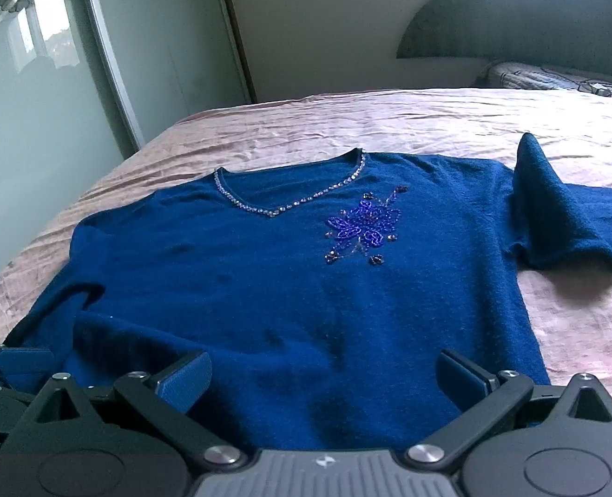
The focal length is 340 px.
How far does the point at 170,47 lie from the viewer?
1108 millimetres

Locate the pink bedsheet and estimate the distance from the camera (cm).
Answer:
(608, 332), 15.5 cm

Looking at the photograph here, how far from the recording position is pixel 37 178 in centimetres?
72.3

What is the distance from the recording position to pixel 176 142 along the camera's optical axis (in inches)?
27.15

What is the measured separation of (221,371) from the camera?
0.599ft

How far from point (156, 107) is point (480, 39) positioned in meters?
1.303

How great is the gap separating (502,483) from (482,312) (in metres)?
0.182

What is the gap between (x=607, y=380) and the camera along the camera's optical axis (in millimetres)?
131

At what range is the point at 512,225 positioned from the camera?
0.266 metres

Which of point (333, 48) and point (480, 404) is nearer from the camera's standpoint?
point (480, 404)

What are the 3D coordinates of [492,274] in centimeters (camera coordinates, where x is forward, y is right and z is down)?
(22.0, 13.2, 1.7)

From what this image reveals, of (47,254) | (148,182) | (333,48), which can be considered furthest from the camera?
(333,48)

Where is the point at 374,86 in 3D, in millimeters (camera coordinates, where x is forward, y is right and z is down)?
(1439, 300, -742)

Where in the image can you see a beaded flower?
(364,229)

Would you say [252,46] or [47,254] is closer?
[47,254]

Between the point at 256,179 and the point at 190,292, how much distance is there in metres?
0.198

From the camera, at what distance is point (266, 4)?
4.373ft

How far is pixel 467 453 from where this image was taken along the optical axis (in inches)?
2.18

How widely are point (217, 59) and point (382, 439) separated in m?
1.628
